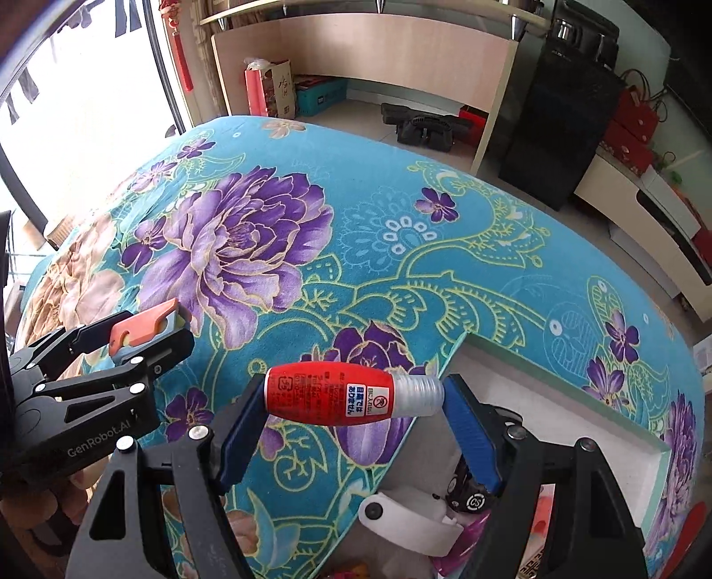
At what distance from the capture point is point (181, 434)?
150mm

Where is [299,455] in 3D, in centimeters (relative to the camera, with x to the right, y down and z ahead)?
(-3.5, 9.4, 15.3)

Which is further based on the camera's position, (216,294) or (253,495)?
(216,294)

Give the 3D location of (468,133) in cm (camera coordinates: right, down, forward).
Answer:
(51.7, -78.4, 98.1)

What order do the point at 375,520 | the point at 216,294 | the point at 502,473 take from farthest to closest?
the point at 216,294, the point at 375,520, the point at 502,473

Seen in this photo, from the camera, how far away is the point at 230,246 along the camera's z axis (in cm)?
22.7

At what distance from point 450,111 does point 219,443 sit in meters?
1.580

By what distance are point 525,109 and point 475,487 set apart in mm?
1157

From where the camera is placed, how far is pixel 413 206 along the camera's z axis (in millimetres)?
243

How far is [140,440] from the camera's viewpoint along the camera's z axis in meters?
0.141

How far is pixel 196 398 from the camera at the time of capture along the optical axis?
0.163 meters

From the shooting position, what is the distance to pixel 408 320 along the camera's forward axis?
196 mm

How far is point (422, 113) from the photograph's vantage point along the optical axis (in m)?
0.944

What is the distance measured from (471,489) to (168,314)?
8.39 inches

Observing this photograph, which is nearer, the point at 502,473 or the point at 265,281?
the point at 502,473

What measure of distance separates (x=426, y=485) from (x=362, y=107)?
66.21 inches

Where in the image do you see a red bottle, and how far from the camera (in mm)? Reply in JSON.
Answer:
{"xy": [329, 394], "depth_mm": 103}

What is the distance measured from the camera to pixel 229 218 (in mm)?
244
